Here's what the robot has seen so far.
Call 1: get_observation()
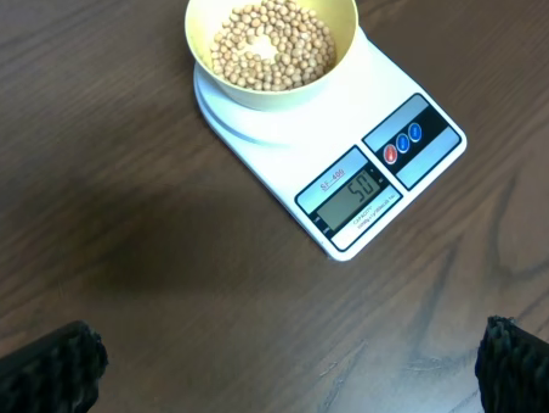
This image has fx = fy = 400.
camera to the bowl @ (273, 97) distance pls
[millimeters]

264 mm

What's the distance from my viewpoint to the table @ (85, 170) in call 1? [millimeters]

329 mm

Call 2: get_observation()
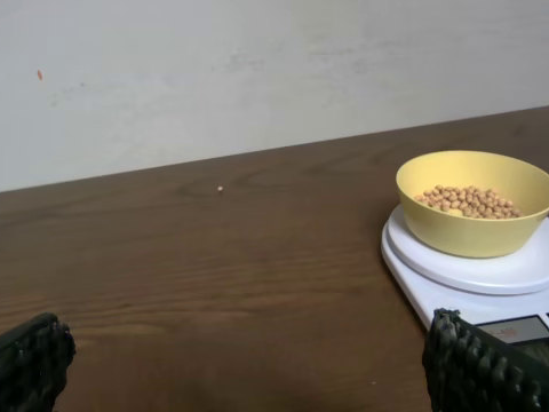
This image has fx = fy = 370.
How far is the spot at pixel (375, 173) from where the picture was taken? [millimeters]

523 mm

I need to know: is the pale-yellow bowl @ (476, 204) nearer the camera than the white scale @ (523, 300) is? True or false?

False

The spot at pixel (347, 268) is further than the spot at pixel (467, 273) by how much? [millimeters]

66 mm

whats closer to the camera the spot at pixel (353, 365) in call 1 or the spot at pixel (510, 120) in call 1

The spot at pixel (353, 365) in call 1

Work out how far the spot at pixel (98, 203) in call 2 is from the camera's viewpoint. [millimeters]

505 mm

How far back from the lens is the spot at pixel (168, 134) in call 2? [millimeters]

574 mm

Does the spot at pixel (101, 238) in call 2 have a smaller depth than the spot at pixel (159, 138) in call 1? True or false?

False

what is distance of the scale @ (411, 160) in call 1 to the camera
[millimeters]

309 mm

